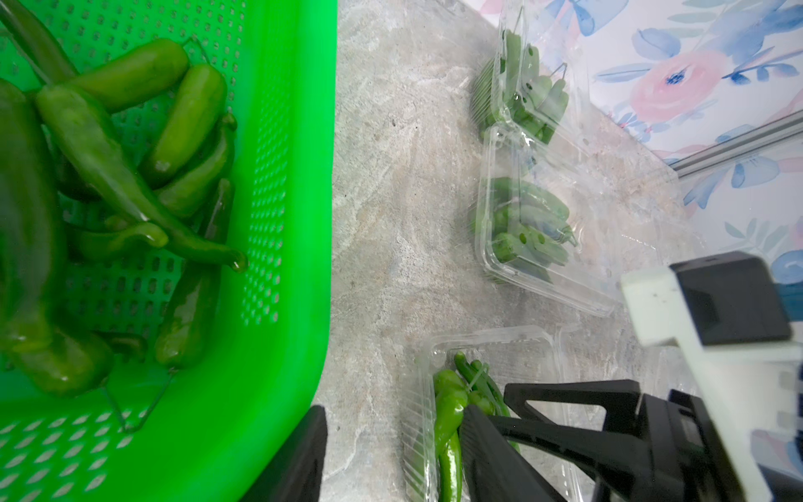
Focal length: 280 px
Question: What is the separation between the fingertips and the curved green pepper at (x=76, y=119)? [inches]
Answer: 6.7 inches

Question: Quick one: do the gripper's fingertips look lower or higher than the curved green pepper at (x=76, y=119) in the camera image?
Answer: lower

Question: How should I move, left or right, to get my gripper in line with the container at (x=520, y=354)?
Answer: right

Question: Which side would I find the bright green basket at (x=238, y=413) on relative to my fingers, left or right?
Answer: left

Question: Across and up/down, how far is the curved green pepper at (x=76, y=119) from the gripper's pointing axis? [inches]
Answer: 5.2 inches left, 3.3 inches up

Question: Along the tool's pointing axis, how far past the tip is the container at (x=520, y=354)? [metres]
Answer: 0.146 metres

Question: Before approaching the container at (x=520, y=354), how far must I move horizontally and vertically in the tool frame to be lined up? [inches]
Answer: 4.9 inches right, 4.8 inches down

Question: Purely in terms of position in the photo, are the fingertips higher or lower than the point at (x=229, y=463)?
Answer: higher

